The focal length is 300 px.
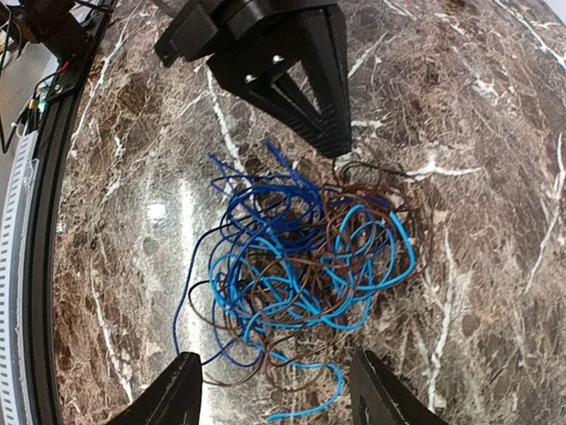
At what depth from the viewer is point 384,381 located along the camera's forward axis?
7.2 centimetres

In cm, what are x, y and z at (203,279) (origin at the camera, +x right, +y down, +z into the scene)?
(-5.4, 5.0, 22.2)

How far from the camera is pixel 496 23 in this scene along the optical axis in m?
0.253

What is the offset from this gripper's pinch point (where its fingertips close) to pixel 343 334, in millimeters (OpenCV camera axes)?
(47, 31, 99)

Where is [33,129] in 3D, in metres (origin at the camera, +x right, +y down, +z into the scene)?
(-0.347, -0.120, 0.329)

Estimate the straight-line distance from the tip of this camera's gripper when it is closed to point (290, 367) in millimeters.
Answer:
113

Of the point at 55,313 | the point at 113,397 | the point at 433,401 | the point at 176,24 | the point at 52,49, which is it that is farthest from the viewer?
the point at 52,49

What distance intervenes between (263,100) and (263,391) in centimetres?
18.9

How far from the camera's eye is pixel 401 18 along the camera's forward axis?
0.898ft

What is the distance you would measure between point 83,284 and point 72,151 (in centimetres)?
16.0

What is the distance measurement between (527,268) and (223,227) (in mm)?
244

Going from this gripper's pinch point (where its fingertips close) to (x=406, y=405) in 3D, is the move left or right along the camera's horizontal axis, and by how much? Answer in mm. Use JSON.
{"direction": "right", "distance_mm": 32}

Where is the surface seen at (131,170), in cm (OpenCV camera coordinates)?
(-13.8, -4.1, 26.8)

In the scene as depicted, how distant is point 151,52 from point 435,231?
0.368m

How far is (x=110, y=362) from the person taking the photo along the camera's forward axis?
0.213 m

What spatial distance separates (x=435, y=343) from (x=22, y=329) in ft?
1.300

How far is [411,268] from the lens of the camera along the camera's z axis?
0.193m

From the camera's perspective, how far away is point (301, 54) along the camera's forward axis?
0.123 metres

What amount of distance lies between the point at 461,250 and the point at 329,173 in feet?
0.386

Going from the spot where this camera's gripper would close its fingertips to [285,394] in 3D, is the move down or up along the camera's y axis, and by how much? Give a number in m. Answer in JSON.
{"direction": "down", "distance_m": 0.074}

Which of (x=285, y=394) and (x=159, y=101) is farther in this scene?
(x=159, y=101)

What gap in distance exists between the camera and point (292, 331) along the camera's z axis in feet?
0.653

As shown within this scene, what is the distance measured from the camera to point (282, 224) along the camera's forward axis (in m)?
0.221

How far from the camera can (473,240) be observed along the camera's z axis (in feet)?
0.637

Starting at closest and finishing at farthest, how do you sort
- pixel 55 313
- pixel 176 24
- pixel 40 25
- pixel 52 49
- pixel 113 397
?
pixel 176 24 < pixel 113 397 < pixel 55 313 < pixel 40 25 < pixel 52 49

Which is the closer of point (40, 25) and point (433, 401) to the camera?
point (433, 401)

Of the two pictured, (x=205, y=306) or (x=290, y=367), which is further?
(x=205, y=306)
